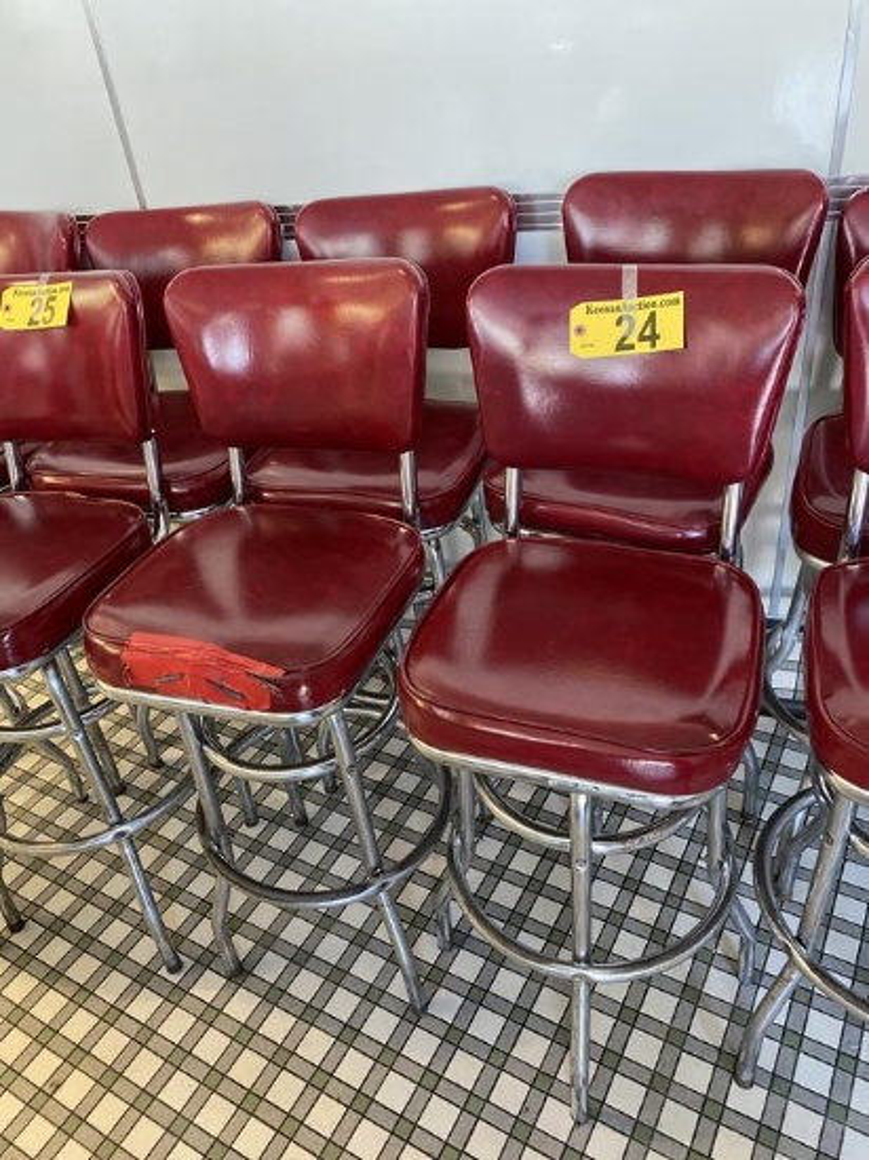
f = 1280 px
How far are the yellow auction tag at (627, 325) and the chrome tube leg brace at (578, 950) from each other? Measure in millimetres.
754
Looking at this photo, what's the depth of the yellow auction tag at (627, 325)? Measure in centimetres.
154.2
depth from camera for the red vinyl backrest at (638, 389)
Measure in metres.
1.566
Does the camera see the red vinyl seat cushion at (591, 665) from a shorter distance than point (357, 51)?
Yes
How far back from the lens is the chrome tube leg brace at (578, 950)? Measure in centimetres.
154.6
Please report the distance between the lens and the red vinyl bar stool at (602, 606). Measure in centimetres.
152.6
